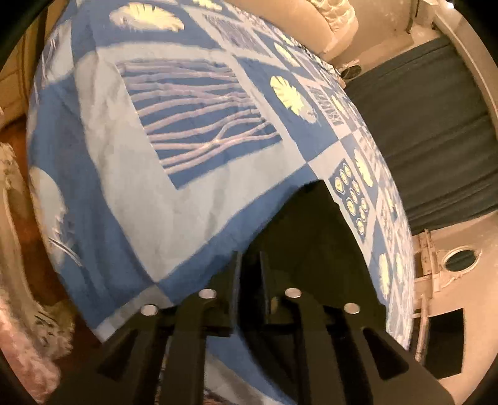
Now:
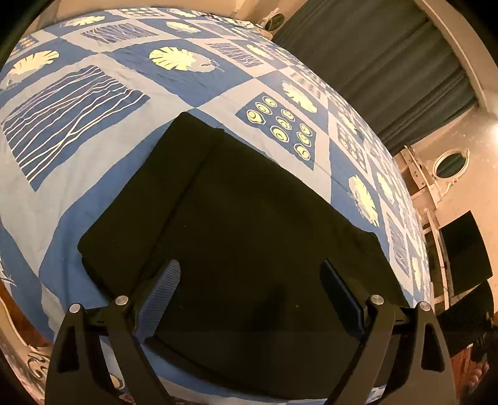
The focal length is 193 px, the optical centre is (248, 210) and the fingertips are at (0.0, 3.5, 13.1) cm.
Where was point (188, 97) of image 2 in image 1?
[302, 148]
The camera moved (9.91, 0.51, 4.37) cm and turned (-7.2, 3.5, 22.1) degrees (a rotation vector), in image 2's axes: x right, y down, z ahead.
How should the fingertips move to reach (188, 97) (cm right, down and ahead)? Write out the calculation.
In image 1: (302, 148)
Lens distortion: too large to triangulate
Estimated depth ≈ 21.4 cm
Right of the camera ≈ -7.9 cm
Down from the camera ≈ -14.8 cm
Offset = (right, down, depth) − fingertips = (-7.9, -14.8, 21.4) − (0.0, 3.5, 13.1) = (-7.9, -18.3, 8.3) cm
Is that point where the fingertips would close? no
